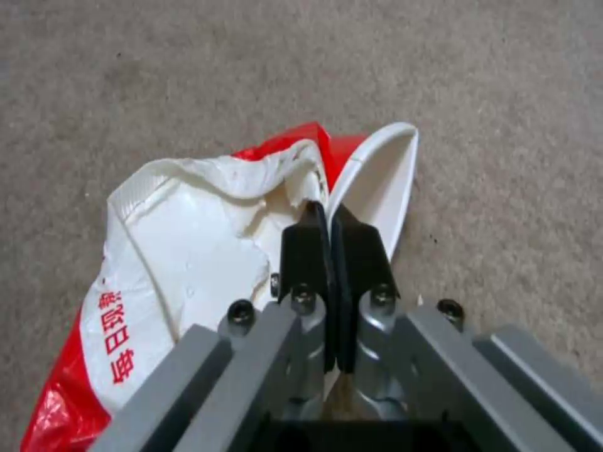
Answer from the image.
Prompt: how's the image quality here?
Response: A bit soft and grainy, but usable

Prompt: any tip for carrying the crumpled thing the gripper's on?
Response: Keep the jaws closed on its rim and lift slowly, since it's crumpled and could tear or slip.

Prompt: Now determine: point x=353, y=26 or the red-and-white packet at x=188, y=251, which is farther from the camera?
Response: Point x=353, y=26

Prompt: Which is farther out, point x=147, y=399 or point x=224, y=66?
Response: Point x=224, y=66

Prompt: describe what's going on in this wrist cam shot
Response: A gripper with black fingertips and grey metal links is pinching the edge of a crumpled red and white item, maybe a squashed paper cup. It's over a plain greyish-brown floor. No other large objects are around it.

